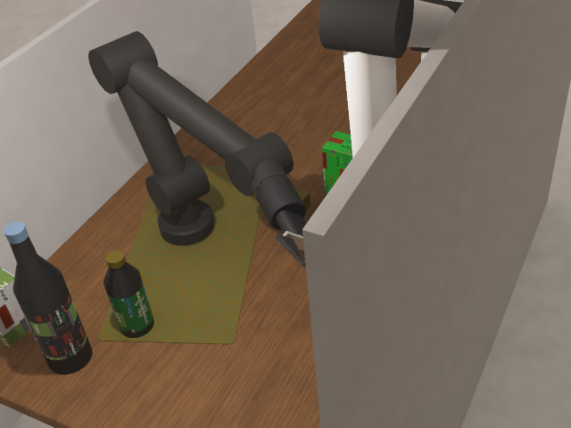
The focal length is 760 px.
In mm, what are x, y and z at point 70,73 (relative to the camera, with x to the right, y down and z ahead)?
(-511, -334, 1821)

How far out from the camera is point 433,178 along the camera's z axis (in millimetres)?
920

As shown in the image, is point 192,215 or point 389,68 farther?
point 192,215

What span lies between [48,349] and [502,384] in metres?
1.175

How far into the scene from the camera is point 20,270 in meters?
1.160

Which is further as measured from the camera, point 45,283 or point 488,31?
point 45,283

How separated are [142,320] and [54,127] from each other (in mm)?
702

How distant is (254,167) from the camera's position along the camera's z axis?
1314 mm

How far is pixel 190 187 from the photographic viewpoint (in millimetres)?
1442

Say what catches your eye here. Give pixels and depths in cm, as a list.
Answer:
- bottle (47, 306): 118.7 cm

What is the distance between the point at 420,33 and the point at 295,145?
774 mm

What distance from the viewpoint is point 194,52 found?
2.264 m

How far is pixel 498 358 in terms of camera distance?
1.980 meters

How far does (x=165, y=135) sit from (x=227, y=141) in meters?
0.143

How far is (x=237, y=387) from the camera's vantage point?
4.077 ft

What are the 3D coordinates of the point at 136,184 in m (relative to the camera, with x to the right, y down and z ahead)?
(-0.327, -0.065, 1.672)

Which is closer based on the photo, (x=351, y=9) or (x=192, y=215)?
(x=351, y=9)

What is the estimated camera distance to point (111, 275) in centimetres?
125.8
